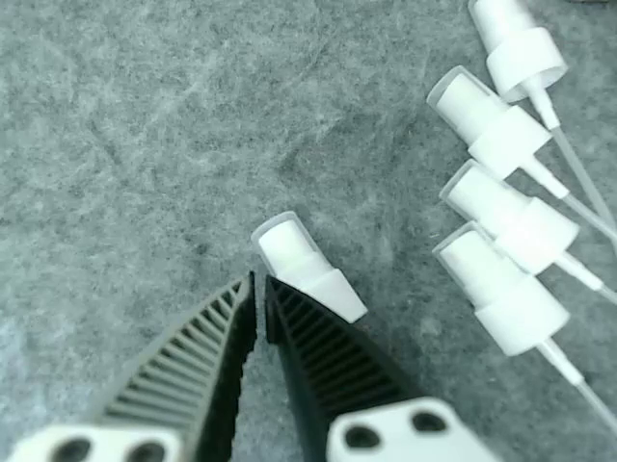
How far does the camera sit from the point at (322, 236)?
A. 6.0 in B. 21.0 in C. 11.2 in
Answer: A
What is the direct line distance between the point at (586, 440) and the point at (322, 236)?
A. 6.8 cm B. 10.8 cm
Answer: B
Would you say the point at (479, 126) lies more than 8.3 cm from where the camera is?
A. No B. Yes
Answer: B
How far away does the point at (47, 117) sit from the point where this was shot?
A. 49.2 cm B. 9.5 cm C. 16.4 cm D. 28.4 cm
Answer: C
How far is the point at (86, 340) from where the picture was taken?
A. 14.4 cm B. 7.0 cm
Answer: A
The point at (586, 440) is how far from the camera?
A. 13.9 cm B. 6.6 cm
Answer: A
